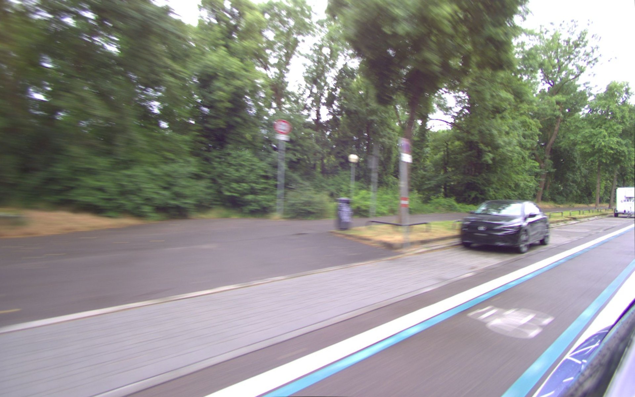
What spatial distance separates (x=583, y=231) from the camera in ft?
49.3

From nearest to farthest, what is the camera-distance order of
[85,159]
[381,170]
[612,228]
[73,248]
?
[73,248]
[85,159]
[612,228]
[381,170]

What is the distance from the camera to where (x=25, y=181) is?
10325mm

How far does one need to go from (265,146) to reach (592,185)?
2308 inches

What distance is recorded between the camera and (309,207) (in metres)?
14.2

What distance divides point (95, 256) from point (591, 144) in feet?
142

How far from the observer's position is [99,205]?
11.2 metres

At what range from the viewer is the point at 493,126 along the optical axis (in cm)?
2422

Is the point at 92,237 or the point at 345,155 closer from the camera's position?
the point at 92,237

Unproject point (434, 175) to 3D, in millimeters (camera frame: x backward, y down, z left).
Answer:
(-30774, -1708, -11348)

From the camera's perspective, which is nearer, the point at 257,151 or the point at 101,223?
the point at 101,223

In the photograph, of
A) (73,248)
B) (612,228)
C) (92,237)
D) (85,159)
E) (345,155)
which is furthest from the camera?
(345,155)

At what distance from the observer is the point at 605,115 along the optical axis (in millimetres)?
33830

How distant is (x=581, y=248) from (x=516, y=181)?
25411mm

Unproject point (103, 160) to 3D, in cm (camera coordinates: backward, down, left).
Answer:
(-1113, -111, 712)

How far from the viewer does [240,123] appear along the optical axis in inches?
799

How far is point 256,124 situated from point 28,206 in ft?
38.2

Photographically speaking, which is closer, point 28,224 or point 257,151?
point 28,224

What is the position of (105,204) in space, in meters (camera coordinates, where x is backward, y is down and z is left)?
(-11.15, 0.31, 7.04)

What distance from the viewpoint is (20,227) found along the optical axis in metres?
8.42

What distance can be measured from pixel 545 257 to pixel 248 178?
1416 centimetres

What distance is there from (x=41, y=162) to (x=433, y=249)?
1262cm

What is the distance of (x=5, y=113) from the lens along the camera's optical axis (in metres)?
10.3
